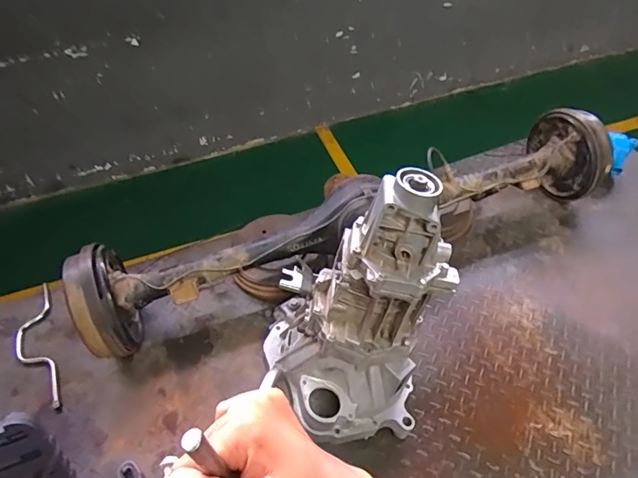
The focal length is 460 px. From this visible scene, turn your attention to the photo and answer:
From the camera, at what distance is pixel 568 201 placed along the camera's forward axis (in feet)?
4.606

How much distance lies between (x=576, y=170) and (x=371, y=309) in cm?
86.8

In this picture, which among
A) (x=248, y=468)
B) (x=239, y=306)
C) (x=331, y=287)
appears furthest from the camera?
(x=239, y=306)

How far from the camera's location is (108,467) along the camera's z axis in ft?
3.178

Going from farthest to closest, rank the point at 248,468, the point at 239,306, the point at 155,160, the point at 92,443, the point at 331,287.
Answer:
the point at 155,160 > the point at 239,306 > the point at 92,443 > the point at 331,287 > the point at 248,468

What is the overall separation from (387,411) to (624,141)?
112.9 cm

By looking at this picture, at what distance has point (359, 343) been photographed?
0.842 meters

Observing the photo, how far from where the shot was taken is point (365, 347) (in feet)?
2.756

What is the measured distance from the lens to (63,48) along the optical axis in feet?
5.905

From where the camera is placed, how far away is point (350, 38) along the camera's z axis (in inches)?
98.61

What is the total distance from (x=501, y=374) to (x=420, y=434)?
24.6 centimetres

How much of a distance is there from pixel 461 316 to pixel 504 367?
0.508 feet

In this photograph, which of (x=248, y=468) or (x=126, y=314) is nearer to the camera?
(x=248, y=468)

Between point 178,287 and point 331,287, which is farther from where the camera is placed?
point 178,287

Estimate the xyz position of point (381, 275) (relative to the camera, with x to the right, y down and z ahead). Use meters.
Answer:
(0.099, 0.058, 0.732)

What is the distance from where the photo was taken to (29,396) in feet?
3.361

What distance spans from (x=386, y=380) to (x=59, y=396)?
29.04 inches

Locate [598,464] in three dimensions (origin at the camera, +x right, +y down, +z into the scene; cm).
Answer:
(56.9, 45.8, 93.5)

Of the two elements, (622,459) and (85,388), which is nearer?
(622,459)

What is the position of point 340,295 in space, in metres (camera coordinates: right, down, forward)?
(0.039, 0.102, 0.823)

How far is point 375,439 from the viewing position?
0.985m

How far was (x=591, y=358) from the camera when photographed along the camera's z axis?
108.1 cm

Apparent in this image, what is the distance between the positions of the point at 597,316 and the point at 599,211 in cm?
39.5
